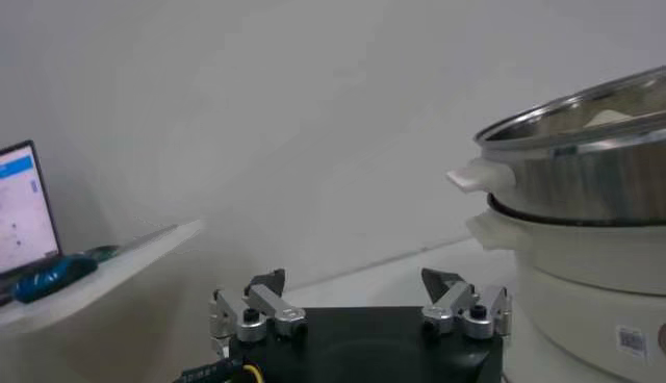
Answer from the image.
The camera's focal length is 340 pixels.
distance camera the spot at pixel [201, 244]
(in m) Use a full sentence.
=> The spot at pixel [201, 244] appears at a camera distance of 0.73 m.
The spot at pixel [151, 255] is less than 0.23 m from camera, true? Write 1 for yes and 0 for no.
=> 0
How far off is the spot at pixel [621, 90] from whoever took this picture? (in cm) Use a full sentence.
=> The depth of the spot at pixel [621, 90] is 39 cm.
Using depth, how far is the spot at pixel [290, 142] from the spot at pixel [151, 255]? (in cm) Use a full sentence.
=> The distance from the spot at pixel [290, 142] to the spot at pixel [151, 255] is 32 cm.
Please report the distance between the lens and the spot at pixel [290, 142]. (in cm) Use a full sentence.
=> The spot at pixel [290, 142] sits 66 cm from the camera.
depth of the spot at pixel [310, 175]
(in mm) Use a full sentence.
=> Measured from the camera, the spot at pixel [310, 175] is 672 mm away.
